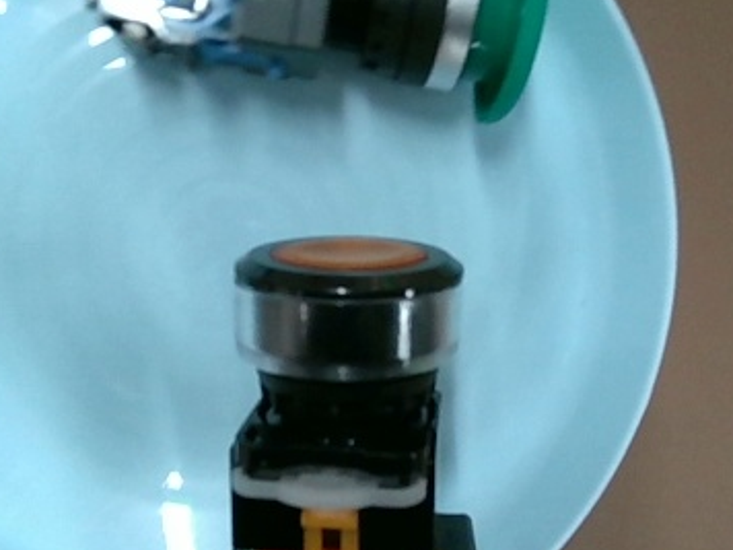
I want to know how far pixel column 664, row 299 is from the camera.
approx. 16.5 centimetres
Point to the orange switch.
column 346, row 437
